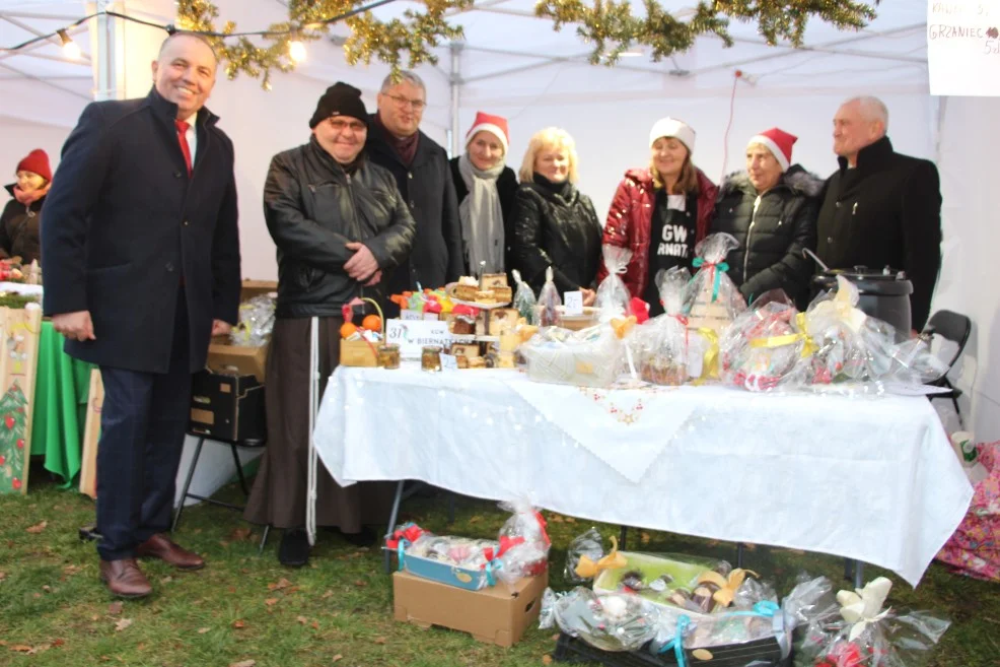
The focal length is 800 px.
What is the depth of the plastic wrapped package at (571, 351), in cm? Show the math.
Endpoints: (520, 353), (623, 353)
Real span ≈ 31.7 cm
Span in the image = 623 - 520 = 103 px
Distance = focal length * real span / span in the image = 800 * 31.7 / 103 = 246.2 cm
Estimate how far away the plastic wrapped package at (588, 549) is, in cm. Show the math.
Endpoints: (599, 532), (565, 579)
Real span ≈ 19.2 cm
Span in the image = sqrt((599 - 565)^2 + (579 - 532)^2) = 58 px
Distance = focal length * real span / span in the image = 800 * 19.2 / 58 = 264.8 cm
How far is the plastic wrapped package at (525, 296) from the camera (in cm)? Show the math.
Endpoints: (513, 269), (533, 324)
Real span ≈ 21.9 cm
Span in the image = sqrt((533 - 513)^2 + (324 - 269)^2) = 59 px
Distance = focal length * real span / span in the image = 800 * 21.9 / 59 = 296.9 cm
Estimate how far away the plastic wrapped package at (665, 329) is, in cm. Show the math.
Endpoints: (662, 270), (659, 385)
Real span ≈ 35.6 cm
Span in the image = sqrt((662 - 659)^2 + (385 - 270)^2) = 115 px
Distance = focal length * real span / span in the image = 800 * 35.6 / 115 = 247.7 cm
